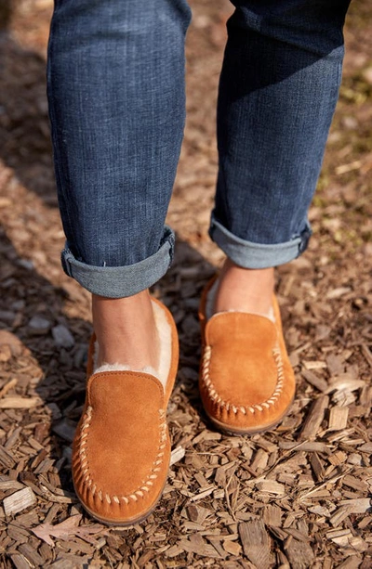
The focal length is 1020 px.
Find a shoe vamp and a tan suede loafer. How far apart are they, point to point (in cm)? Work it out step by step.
Shoe vamp: pixel (124, 432), depth ≈ 99.6 cm
Tan suede loafer: pixel (125, 440), depth ≈ 99.4 cm
Offset in the image plane ≈ 0.8 cm
Depth offset = 99.6 − 99.4 = 0.2 cm
Distance = √(offset in the image plane² + depth offset²) = √(0.8² + 0.2²) = 0.8 cm
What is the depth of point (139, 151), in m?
0.89
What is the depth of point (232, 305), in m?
1.13
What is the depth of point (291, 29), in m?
0.95
